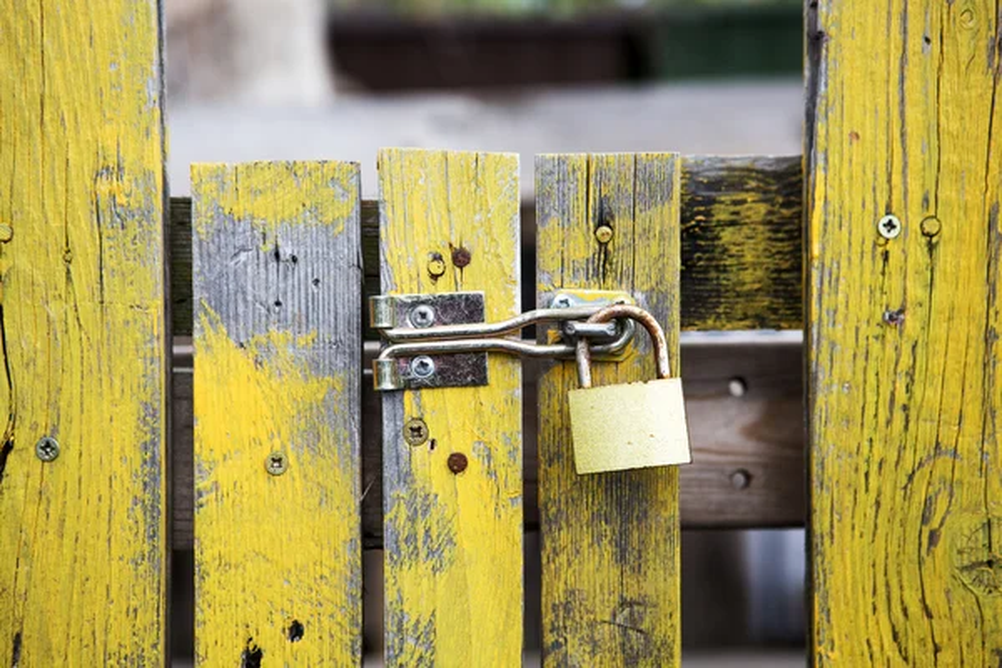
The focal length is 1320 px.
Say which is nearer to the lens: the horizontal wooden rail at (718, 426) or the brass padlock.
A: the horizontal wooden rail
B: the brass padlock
B

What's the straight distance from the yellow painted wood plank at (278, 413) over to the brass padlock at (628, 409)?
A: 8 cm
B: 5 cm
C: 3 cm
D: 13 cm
D

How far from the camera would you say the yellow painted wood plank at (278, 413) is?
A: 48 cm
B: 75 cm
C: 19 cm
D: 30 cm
A

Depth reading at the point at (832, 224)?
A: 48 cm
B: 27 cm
A

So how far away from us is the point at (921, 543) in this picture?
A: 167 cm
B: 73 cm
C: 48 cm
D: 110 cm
C

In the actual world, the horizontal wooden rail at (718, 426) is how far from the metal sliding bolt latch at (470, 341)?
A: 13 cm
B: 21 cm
A

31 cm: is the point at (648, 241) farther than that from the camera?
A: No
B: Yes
B

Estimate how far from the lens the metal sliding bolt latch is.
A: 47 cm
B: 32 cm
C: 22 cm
A

